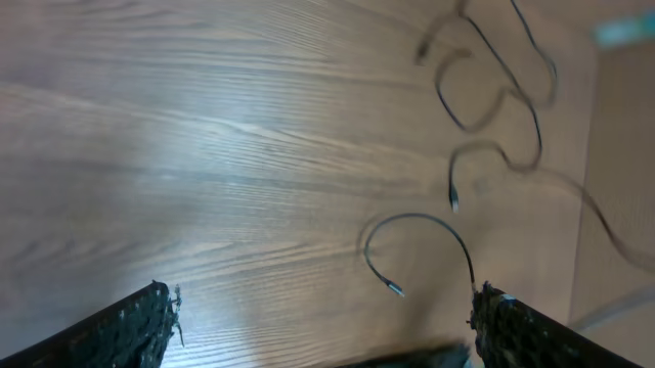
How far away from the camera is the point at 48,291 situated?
0.363 meters

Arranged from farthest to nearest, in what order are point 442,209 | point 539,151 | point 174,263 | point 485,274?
point 539,151
point 485,274
point 442,209
point 174,263

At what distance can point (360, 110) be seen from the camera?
53.7 cm

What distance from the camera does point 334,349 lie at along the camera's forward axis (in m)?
0.541

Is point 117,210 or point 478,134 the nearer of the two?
point 117,210

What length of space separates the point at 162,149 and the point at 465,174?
538 mm

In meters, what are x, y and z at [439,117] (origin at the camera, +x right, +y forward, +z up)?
(0.206, 0.617, 0.125)

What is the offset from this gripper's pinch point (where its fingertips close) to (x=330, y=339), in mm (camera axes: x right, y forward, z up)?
(4, 441, -218)

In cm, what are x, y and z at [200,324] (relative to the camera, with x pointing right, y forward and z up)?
(-17.1, 44.1, -18.7)

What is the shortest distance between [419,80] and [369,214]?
254 millimetres

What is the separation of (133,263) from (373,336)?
1.305ft

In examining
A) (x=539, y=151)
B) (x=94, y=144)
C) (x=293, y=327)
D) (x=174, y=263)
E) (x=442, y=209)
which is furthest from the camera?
(x=539, y=151)

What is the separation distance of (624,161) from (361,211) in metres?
0.725

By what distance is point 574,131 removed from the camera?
32.86 inches

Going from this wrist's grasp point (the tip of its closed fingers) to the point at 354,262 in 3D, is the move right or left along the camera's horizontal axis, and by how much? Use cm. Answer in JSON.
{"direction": "right", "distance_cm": 4.4}

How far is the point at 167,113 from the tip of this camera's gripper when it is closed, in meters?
0.388

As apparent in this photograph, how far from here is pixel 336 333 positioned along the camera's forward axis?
0.541 metres

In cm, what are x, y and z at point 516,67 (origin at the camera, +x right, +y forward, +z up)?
(40.6, 71.2, 25.2)

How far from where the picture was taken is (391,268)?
58.6 centimetres

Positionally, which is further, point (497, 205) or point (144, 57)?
point (497, 205)

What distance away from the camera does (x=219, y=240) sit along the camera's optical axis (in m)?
0.446

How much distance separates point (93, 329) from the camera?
67 mm

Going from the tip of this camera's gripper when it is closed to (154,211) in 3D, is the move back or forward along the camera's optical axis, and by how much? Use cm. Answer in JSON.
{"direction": "forward", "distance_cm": 31.2}

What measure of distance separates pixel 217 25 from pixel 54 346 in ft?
1.465

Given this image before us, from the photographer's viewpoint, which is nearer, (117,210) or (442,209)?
(117,210)

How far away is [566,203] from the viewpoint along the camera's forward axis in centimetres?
83.8

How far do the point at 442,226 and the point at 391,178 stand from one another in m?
0.158
